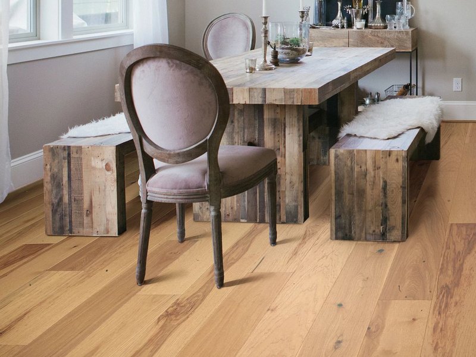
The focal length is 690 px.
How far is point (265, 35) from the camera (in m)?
3.495
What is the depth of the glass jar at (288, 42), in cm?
371.9
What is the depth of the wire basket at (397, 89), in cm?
586.3
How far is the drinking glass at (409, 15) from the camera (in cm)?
557.4
